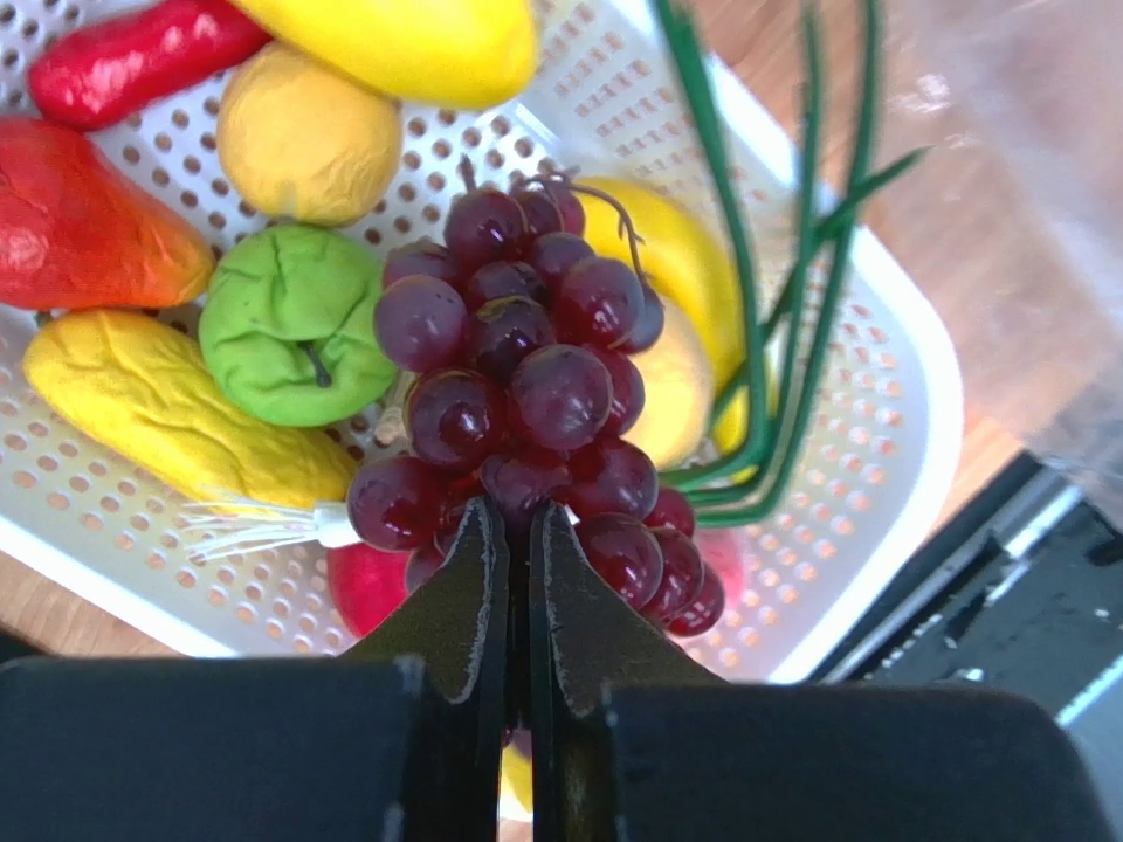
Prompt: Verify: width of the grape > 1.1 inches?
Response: no

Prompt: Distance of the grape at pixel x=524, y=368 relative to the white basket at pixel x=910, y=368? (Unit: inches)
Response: I get 7.5 inches.

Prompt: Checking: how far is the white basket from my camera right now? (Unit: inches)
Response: Looks like 10.6 inches.

